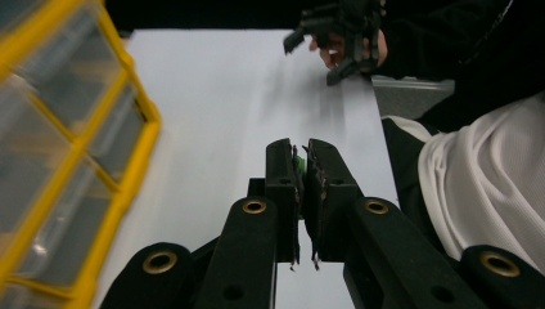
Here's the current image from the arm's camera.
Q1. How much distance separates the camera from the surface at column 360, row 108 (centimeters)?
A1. Somewhere near 46.1 cm.

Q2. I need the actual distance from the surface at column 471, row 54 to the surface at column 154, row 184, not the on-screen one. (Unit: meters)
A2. The distance is about 0.527 m.

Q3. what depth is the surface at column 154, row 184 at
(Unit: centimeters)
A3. The camera is 38.0 cm from the surface at column 154, row 184.

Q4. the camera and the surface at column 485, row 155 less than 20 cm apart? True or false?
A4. false

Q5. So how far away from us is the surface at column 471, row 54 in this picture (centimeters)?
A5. Its depth is about 44.8 cm.

